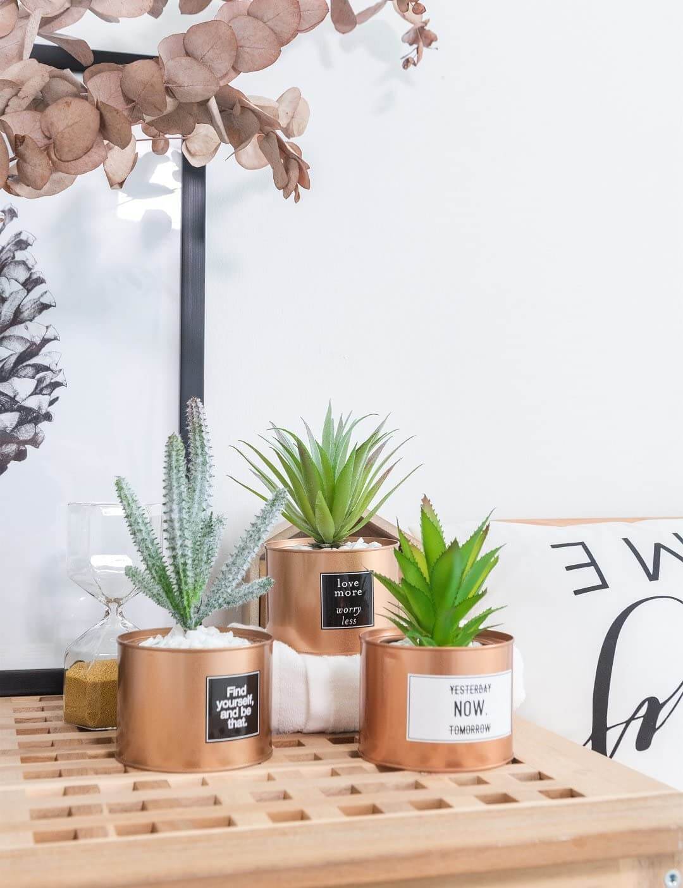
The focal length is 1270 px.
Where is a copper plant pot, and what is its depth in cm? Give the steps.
Position in the image: (193, 705)
Edges: (118, 709), (269, 700)
Apparent size = sqrt((269 - 118)^2 + (709 - 700)^2) = 151 px
Physical size ≈ 9.0 cm
Distance = focal length * physical size / apparent size = 1270 * 9.0 / 151 = 75.7 cm
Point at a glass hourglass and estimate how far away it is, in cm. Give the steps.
Position in the image: (112, 589)
Edges: (89, 727), (109, 503)
Apparent size = sqrt((109 - 89)^2 + (727 - 503)^2) = 225 px
Physical size ≈ 16.0 cm
Distance = focal length * physical size / apparent size = 1270 * 16.0 / 225 = 90.3 cm
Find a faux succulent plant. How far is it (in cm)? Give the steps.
Position in the image: (193, 534)
Edges: (188, 404), (200, 622)
Apparent size = sqrt((200 - 188)^2 + (622 - 404)^2) = 218 px
Physical size ≈ 13.7 cm
Distance = focal length * physical size / apparent size = 1270 * 13.7 / 218 = 79.8 cm
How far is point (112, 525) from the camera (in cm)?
91.9
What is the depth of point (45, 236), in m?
1.001
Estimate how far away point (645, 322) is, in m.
1.173
